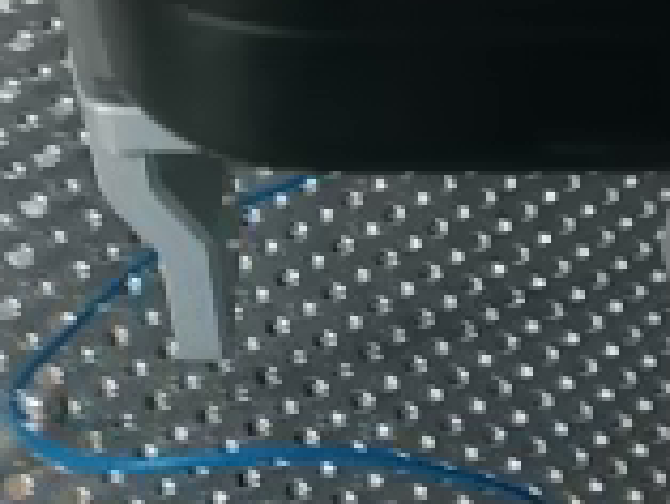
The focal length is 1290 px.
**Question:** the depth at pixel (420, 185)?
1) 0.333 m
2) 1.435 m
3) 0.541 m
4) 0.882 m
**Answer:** 3

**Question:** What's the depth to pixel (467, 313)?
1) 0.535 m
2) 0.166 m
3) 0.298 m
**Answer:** 1

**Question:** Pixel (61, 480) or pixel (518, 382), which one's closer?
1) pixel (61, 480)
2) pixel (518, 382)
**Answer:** 1

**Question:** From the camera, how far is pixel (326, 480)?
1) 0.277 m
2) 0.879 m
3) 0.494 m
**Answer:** 3

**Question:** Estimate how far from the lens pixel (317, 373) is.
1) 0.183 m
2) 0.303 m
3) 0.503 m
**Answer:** 3

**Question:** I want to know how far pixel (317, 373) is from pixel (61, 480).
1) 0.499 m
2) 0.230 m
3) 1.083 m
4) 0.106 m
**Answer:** 4

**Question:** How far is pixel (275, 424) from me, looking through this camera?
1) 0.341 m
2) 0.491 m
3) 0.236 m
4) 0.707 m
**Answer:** 2

